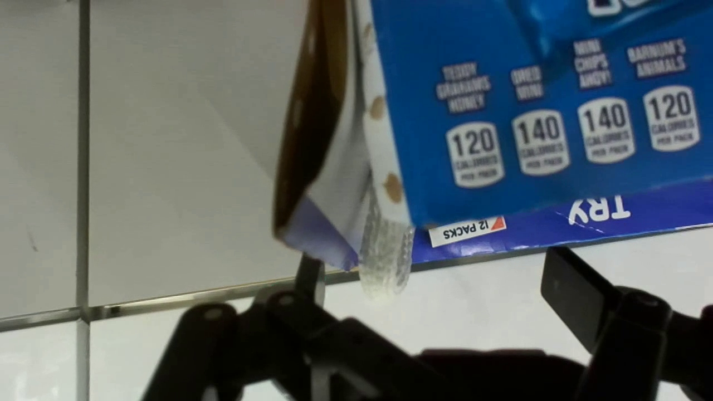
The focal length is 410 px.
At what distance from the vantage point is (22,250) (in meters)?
0.261

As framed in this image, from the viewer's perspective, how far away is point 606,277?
10.00 inches

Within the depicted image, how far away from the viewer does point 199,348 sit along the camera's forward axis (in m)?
0.094

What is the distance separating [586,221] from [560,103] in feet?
0.610

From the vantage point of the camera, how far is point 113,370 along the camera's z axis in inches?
9.69

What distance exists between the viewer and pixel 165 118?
27.8 cm

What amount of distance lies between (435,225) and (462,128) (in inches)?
0.86

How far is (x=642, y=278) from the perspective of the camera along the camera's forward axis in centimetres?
25.2

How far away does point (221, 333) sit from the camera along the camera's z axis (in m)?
0.099

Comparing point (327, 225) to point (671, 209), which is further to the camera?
point (671, 209)

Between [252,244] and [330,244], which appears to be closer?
[330,244]

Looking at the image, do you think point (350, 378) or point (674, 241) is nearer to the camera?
point (350, 378)

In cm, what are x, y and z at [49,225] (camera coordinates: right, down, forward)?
(-20.0, 1.5, 26.4)

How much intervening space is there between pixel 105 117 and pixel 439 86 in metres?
0.271

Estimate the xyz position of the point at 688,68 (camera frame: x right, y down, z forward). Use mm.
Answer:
(71, -29, 88)

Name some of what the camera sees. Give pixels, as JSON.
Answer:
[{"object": "strings", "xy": [382, 255]}]

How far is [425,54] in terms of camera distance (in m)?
0.091

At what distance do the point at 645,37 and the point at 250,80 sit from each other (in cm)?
24.3
